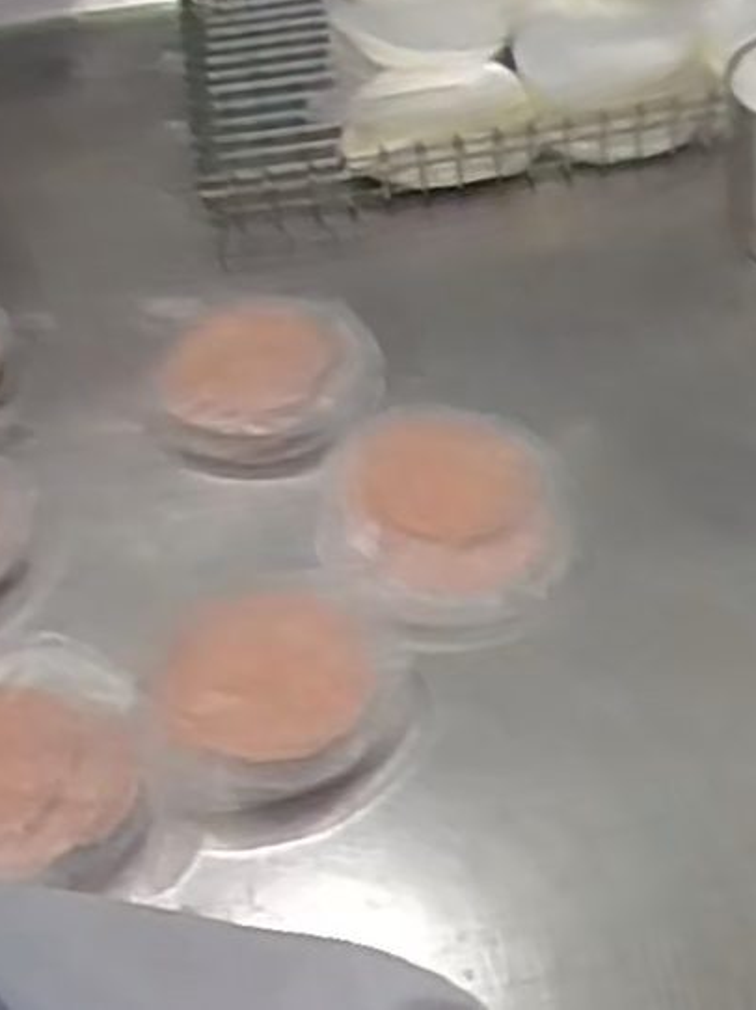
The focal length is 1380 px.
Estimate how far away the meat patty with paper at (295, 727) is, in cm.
64.0
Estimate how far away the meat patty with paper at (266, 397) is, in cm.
78.6
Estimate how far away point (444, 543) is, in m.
0.701
